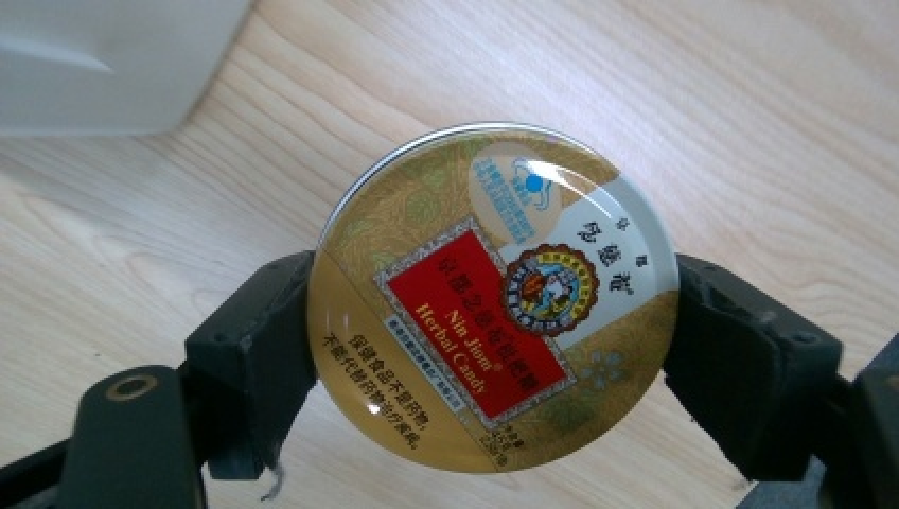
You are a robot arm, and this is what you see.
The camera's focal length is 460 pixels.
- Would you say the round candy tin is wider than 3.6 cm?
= Yes
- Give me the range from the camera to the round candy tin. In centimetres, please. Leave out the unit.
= 7.1
